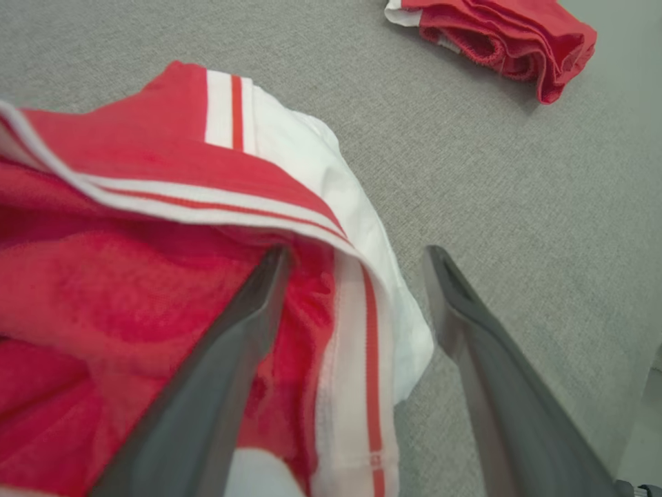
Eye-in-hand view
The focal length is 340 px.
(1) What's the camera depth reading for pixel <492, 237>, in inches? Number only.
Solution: 7.3
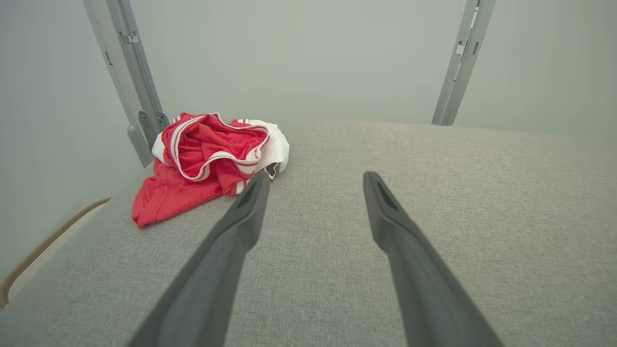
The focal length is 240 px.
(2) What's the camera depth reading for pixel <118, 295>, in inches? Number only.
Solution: 7.7
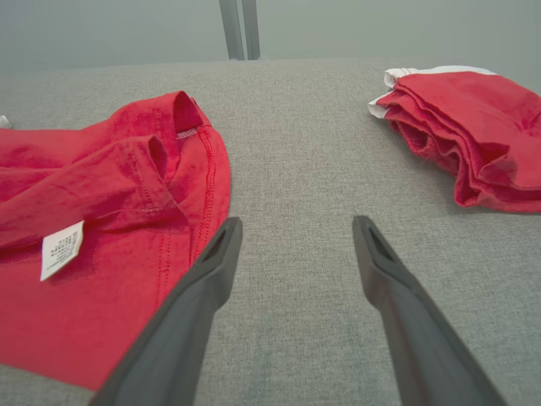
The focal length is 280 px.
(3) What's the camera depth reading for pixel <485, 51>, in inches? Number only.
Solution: 25.6
